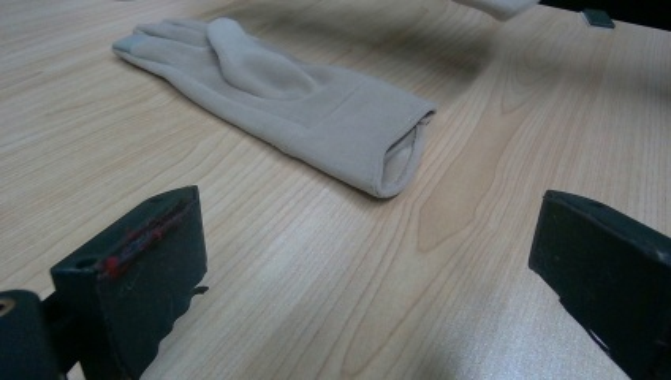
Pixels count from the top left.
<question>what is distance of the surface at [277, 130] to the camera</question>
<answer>Maybe 19.5 cm.</answer>
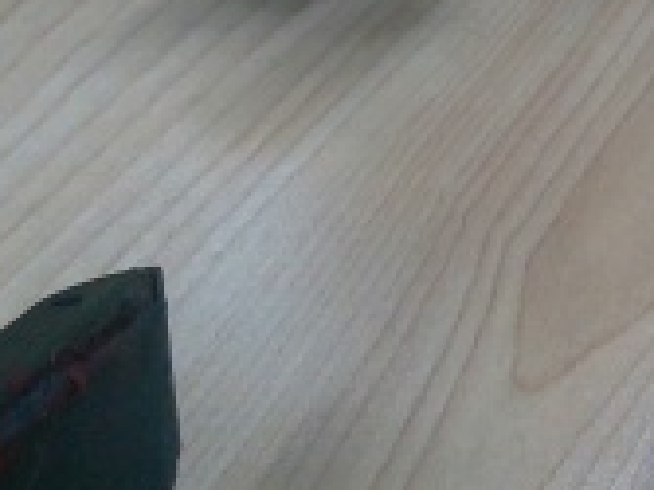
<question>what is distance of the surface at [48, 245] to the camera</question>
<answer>Maybe 13.7 cm.</answer>
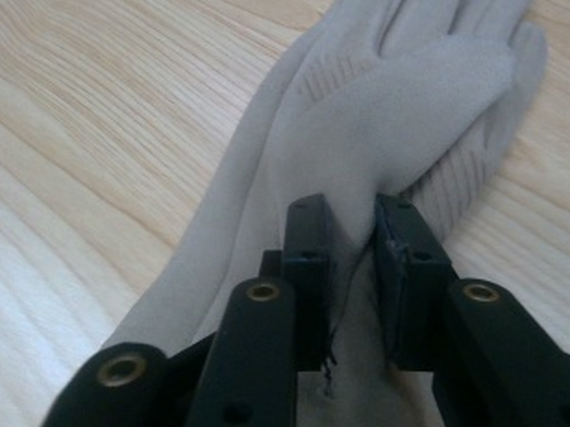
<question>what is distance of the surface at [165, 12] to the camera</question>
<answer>Maybe 15.6 cm.</answer>
